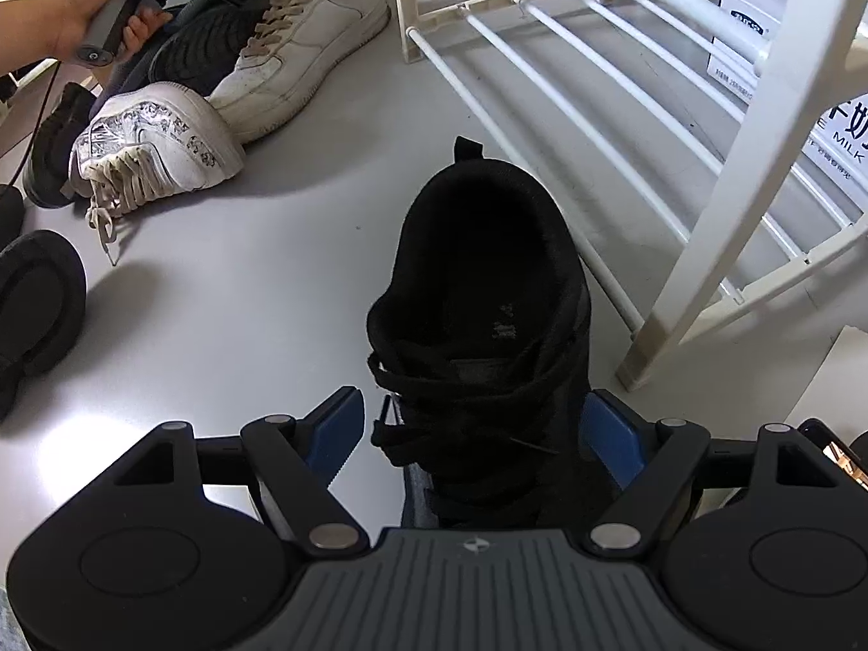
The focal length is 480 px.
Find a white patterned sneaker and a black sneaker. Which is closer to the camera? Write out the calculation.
White patterned sneaker: pixel (320, 20), depth ~ 42.2 cm
Black sneaker: pixel (481, 322), depth ~ 26.8 cm
Compare the depths: 26.8 < 42.2
Closer: black sneaker
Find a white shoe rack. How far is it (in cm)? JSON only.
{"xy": [824, 58], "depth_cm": 8.7}
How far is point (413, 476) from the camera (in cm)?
18.9
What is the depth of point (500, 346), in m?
0.259
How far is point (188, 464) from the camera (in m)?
0.068
